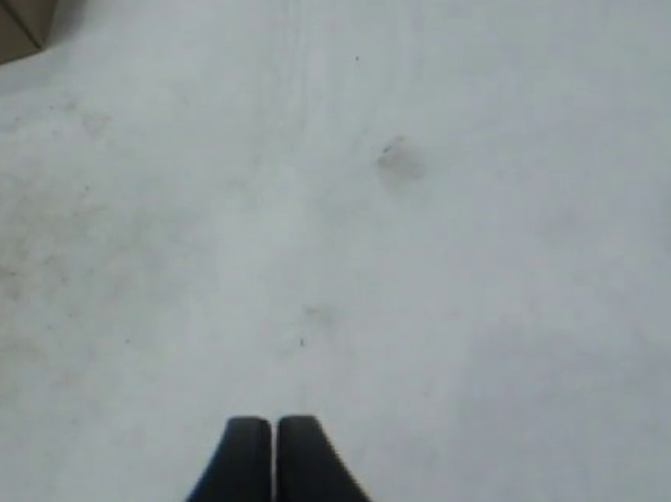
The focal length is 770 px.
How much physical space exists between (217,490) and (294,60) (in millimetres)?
243

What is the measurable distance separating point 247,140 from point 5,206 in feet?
0.353

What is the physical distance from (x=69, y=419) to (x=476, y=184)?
0.149 m

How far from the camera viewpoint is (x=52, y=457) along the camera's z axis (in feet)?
0.762

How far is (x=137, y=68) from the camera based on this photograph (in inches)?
13.39

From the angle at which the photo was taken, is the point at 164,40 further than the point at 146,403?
Yes

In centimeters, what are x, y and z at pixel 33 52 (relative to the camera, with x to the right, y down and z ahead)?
(-15.1, -10.0, 37.8)

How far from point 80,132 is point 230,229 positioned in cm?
10.3

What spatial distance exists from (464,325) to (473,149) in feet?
0.216

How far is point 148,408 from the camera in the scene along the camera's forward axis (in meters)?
0.233

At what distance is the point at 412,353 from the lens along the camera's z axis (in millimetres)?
219

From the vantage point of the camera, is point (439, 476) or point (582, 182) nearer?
point (439, 476)

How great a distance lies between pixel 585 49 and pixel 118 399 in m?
0.192

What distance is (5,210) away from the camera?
309 mm

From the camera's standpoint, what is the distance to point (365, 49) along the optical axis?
302 millimetres

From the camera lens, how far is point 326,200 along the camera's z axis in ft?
0.859

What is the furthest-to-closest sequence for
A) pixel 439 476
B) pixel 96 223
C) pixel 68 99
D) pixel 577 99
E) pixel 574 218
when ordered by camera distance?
1. pixel 68 99
2. pixel 96 223
3. pixel 577 99
4. pixel 574 218
5. pixel 439 476

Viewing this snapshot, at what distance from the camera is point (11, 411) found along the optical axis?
247 mm

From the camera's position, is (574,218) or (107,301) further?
(107,301)

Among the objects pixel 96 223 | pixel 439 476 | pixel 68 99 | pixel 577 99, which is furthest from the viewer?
pixel 68 99

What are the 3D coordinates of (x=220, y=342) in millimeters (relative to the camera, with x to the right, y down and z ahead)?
(-36, 29, 240)

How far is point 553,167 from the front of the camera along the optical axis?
0.243 m

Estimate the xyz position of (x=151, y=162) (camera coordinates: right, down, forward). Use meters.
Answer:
(-0.073, -0.035, 0.300)
